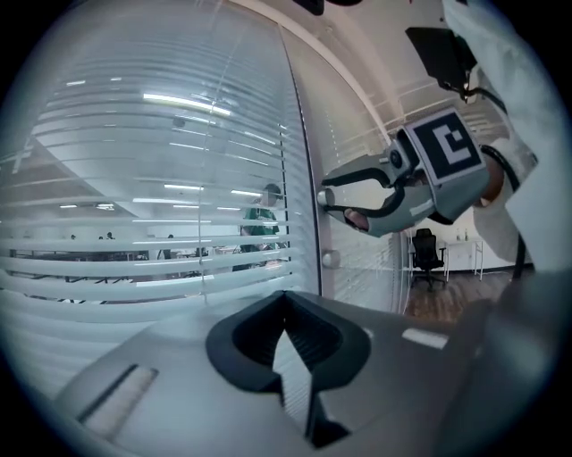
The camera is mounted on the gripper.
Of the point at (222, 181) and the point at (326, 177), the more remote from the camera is the point at (326, 177).
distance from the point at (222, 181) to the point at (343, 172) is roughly 15.5 cm
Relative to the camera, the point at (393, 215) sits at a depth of 13.4 cm.
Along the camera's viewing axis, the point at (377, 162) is 14.1 cm out.
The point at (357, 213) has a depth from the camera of 16.1 cm.
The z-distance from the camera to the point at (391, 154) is 12.1 cm.
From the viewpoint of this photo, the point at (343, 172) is 17.1 cm away.
